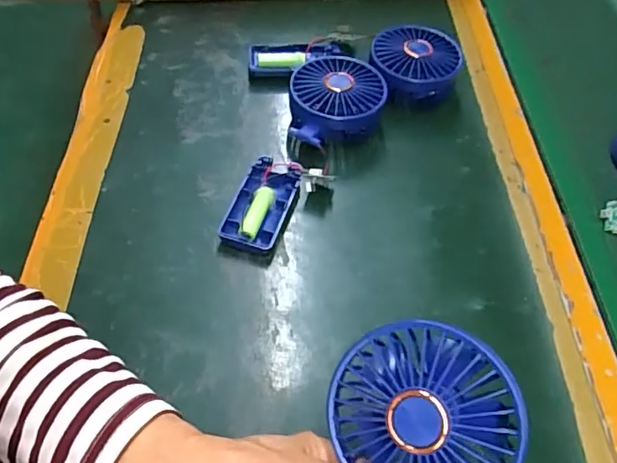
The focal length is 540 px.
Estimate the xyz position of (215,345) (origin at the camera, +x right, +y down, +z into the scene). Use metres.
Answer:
(-0.065, 0.080, 0.375)

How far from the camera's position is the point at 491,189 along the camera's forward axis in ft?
1.587

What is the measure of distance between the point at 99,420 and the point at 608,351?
1.138 feet

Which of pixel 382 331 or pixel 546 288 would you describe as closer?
pixel 382 331

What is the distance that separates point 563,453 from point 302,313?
0.188 m

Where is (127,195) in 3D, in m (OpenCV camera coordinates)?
(-0.155, -0.030, 0.456)

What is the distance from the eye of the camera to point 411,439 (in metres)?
0.243

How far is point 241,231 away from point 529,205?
24.7cm

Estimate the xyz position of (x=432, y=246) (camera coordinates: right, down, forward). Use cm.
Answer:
(9.9, 1.2, 44.3)

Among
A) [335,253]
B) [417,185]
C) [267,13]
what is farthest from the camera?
[267,13]

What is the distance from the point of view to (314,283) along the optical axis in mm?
415

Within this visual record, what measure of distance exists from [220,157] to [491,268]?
248mm

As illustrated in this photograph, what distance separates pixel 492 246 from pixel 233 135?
248 mm

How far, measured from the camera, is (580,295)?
0.426 m

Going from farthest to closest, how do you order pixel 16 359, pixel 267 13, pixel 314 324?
pixel 267 13
pixel 314 324
pixel 16 359

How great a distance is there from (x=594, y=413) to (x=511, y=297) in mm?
92

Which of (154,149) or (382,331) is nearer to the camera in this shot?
(382,331)

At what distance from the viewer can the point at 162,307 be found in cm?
39.2

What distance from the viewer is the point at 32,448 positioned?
0.891 ft

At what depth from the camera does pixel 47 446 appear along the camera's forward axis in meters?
0.272

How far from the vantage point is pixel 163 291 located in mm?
400

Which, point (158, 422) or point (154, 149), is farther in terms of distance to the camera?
point (154, 149)

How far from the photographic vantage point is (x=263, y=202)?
0.445m
